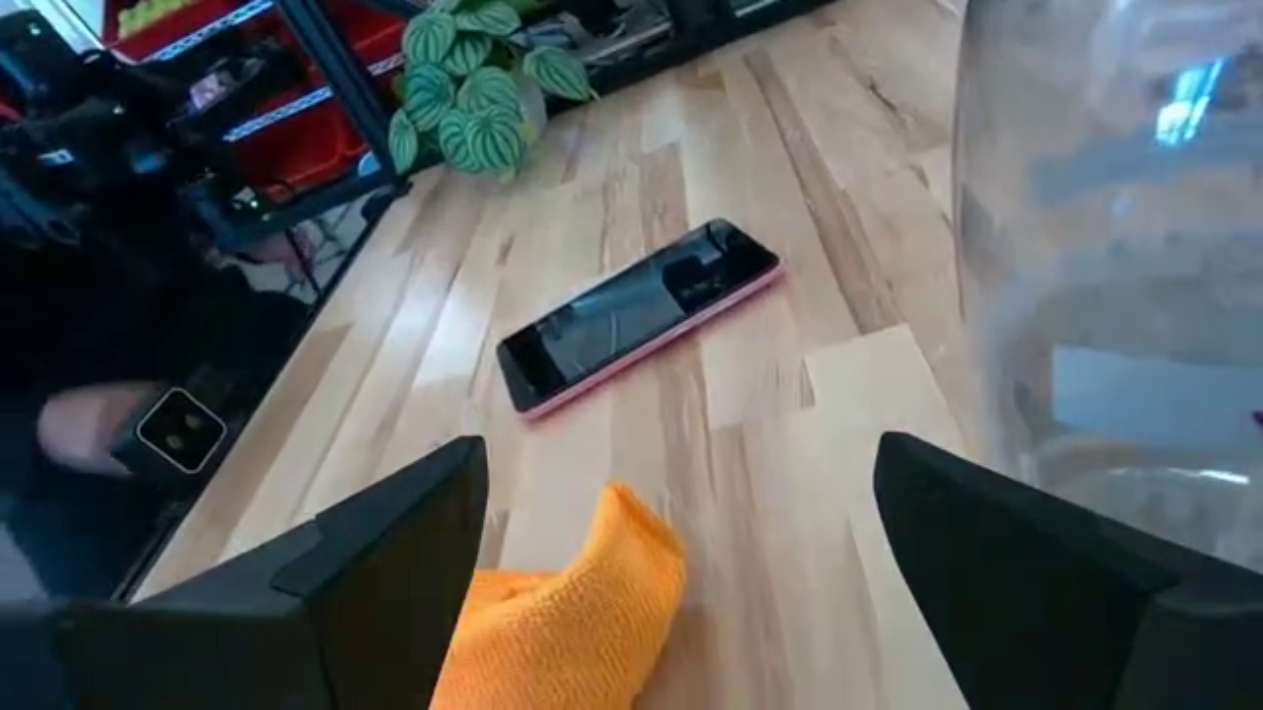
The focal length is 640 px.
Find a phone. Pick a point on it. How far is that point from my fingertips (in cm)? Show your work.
Where the fingertips would meet: pixel (689, 465), depth ~ 10.9 cm
Phone: pixel (713, 269), depth ~ 34.9 cm
Forward = object depth - fingertip depth = 34.9 - 10.9 = 24.0 cm
Right of the fingertips ~ 3.6 cm
Down from the fingertips ~ -6.6 cm
Distance = sqrt(forward**2 + right**2 + down**2) = sqrt(24.0**2 + 3.6**2 + (-6.6)**2) = 25.1 cm
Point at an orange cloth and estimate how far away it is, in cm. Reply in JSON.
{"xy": [559, 639], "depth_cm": 18.0}
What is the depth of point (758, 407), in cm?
27.4
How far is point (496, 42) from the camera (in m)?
0.592
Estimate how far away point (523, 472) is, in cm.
30.1
